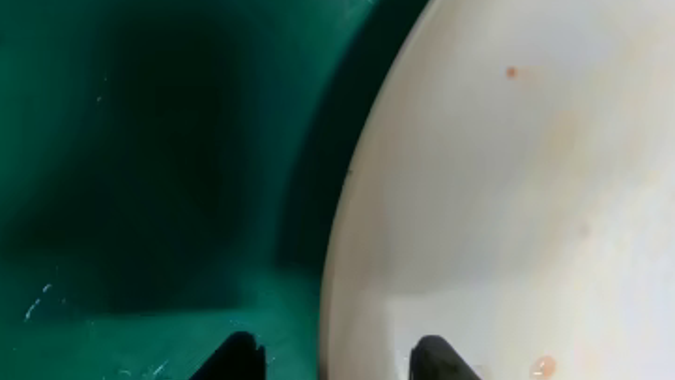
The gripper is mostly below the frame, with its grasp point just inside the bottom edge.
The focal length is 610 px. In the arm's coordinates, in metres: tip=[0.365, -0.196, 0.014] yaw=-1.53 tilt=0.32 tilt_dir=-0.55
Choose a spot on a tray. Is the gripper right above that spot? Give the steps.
Tray: pixel (73, 34)
Spot straight below the gripper: (318, 323)
Gap right in the picture ≈ -0.039 m
Gap up in the picture ≈ 0.051 m
Picture right, in the arm's axes = (cos(yaw), sin(yaw)) = (cos(-1.53), sin(-1.53)) = (0.041, -0.999)
Picture up, in the arm's axes = (-sin(yaw), cos(yaw)) = (0.999, 0.041)
Move = gap right × picture right + gap up × picture up = -0.039 × (0.041, -0.999) + 0.051 × (0.999, 0.041) = (0.049, 0.041) m
Goal = tip + move = (0.365, -0.196) + (0.049, 0.041) = (0.414, -0.155) m
Distance to move = √(0.049² + 0.041²) = 0.064 m
Lined up (within 0.02 m)? 0.064 ≥ 0.02, so no
